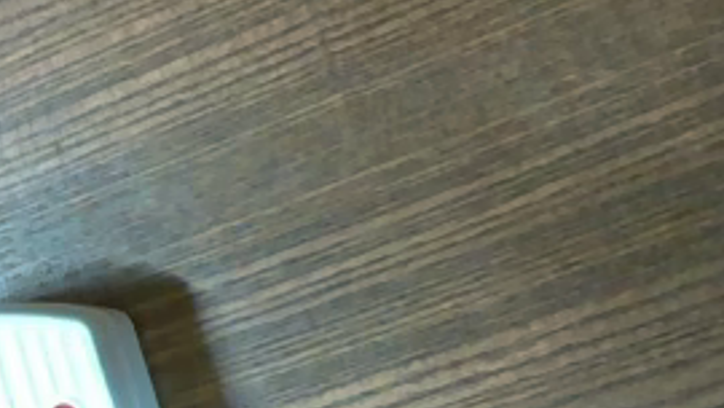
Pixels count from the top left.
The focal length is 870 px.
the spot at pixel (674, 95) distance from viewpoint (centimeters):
16.4
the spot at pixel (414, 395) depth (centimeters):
17.2
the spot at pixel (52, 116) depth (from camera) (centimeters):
19.0
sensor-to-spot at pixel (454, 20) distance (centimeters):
17.3
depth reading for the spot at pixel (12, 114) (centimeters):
19.1
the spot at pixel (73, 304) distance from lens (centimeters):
18.7
